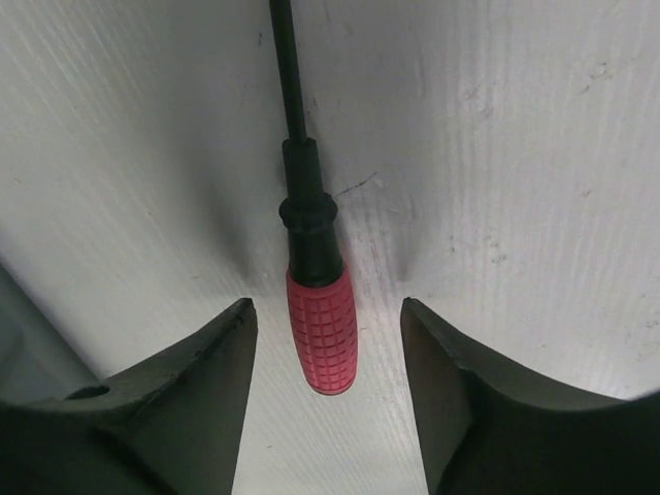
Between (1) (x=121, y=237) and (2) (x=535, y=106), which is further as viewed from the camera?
(1) (x=121, y=237)

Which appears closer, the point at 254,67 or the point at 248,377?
the point at 254,67

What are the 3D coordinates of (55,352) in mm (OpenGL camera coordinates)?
(-107, -41, -170)

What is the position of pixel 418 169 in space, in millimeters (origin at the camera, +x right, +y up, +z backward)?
(25, 22, -124)

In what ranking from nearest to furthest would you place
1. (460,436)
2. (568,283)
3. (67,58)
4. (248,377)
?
(460,436)
(67,58)
(248,377)
(568,283)

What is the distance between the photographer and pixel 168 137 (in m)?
0.118

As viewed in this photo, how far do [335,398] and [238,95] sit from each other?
148 mm

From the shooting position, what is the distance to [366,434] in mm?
230

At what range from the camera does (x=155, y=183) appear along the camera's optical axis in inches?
5.01

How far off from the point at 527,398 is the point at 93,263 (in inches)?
5.45

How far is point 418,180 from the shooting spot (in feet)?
0.414

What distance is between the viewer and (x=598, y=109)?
11.1 cm

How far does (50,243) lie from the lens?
0.468 ft

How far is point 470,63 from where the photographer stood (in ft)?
0.341

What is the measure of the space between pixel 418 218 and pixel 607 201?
5.6 cm

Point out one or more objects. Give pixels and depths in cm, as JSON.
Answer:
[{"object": "screwdriver", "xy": [321, 328], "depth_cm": 14.3}]

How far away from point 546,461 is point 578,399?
0.052 ft

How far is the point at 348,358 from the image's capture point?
0.507 ft
